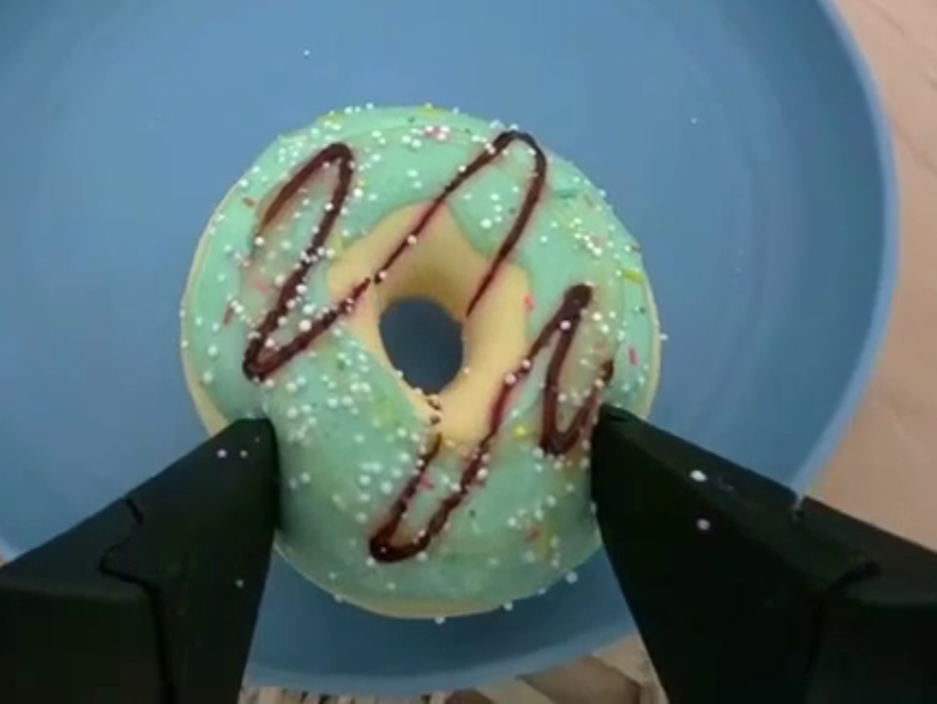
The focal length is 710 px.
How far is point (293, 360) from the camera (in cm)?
10.0
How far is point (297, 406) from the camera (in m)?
0.098
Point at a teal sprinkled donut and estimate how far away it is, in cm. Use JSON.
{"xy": [399, 203], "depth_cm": 10.5}
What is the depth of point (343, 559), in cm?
9.8
